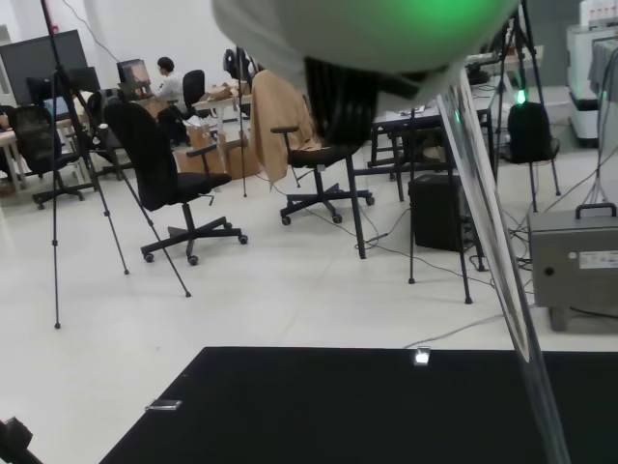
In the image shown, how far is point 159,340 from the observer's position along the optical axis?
2632 mm

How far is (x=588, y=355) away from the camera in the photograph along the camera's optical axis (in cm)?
74.9

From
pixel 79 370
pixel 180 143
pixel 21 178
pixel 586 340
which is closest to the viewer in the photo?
pixel 586 340

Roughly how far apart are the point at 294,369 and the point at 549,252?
153.4cm

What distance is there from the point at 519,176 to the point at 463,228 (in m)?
1.456

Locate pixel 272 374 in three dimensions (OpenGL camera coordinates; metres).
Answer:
(-0.055, -0.197, -0.822)

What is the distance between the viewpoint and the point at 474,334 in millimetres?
2268

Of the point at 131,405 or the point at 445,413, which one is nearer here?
the point at 445,413

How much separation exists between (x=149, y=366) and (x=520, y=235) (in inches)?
78.02

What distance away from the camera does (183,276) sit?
3330 mm

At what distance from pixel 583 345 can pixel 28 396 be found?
2.104m

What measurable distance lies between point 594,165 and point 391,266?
6.755ft

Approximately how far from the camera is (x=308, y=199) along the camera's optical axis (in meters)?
4.030

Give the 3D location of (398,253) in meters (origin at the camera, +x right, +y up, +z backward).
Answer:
(0.462, -0.110, -3.153)

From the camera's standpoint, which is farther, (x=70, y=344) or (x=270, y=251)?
(x=270, y=251)

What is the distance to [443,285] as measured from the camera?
2708 mm

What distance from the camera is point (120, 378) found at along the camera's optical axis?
2.373 meters

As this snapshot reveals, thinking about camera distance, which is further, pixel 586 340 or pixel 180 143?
pixel 180 143

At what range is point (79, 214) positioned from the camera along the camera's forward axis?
511.2 cm

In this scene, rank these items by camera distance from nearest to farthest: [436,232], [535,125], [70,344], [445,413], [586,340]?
[445,413] → [586,340] → [70,344] → [436,232] → [535,125]

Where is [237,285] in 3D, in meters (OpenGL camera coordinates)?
(-0.394, -0.276, -3.096)

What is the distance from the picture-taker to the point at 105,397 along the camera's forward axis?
2.256 metres

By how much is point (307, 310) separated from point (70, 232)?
8.752 ft
